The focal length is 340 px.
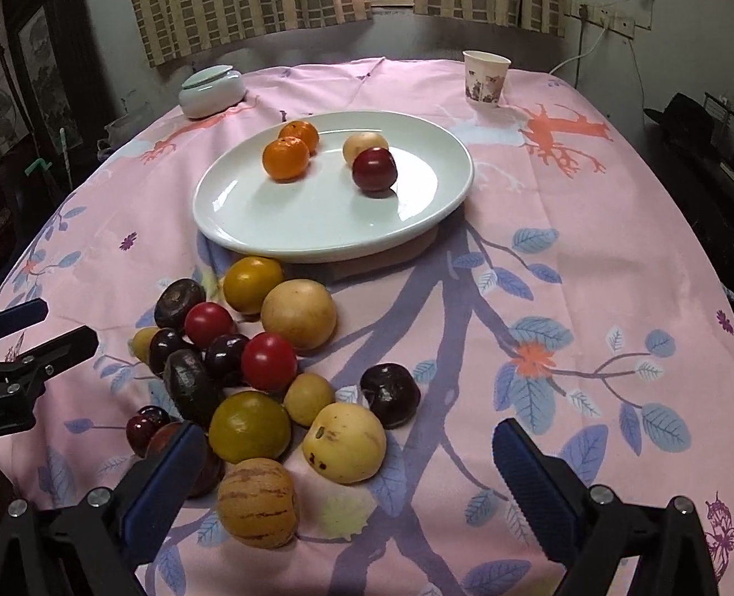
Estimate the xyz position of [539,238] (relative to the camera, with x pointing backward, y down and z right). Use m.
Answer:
(-0.247, -0.050, 0.138)

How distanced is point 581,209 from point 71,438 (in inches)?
18.10

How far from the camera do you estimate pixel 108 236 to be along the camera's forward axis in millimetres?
324

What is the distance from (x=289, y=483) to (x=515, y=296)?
0.18 metres

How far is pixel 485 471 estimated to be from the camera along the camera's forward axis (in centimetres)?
15.0

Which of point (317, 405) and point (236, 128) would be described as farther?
point (236, 128)

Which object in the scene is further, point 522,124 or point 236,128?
point 236,128

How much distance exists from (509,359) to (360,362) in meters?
0.09

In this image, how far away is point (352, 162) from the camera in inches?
12.50

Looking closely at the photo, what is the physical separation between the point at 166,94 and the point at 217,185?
4.624 ft

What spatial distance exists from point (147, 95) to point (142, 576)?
1.79 metres

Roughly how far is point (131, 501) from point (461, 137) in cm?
43.2

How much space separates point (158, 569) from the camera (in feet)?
0.34

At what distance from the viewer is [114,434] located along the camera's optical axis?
6.62 inches

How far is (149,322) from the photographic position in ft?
0.76

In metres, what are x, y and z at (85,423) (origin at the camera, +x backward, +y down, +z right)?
(-0.172, 0.085, -0.202)

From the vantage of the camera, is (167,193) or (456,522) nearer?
(456,522)

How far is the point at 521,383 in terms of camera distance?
178mm

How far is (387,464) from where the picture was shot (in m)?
0.16

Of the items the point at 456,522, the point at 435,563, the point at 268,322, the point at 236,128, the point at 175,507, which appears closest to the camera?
the point at 175,507

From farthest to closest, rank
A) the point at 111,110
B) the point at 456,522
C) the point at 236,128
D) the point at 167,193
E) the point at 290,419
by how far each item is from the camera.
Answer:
1. the point at 111,110
2. the point at 236,128
3. the point at 167,193
4. the point at 290,419
5. the point at 456,522

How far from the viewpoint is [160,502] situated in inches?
2.55

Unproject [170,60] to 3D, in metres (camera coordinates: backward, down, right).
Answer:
(-0.998, -1.015, -0.791)
